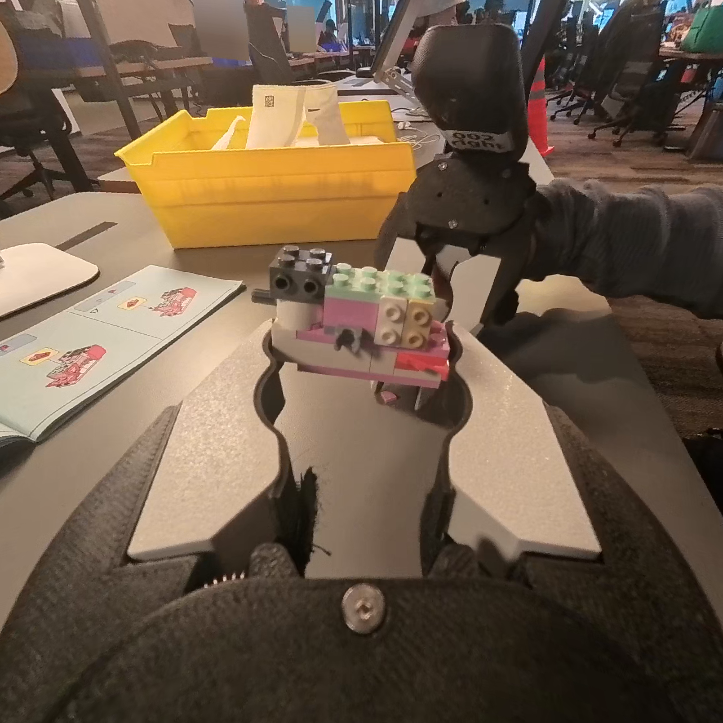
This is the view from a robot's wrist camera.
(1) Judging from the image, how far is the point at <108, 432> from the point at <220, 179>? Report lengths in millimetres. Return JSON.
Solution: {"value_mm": 265}
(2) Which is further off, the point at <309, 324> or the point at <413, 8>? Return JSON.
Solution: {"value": "point at <413, 8>"}
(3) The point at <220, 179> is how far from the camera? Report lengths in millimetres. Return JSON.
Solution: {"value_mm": 362}
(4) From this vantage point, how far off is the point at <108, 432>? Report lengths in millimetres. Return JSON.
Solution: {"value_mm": 221}
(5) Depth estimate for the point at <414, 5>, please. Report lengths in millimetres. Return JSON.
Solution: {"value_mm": 842}
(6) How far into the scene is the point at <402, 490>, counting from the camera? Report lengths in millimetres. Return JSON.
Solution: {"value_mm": 185}
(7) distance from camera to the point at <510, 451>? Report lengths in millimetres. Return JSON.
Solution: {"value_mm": 79}
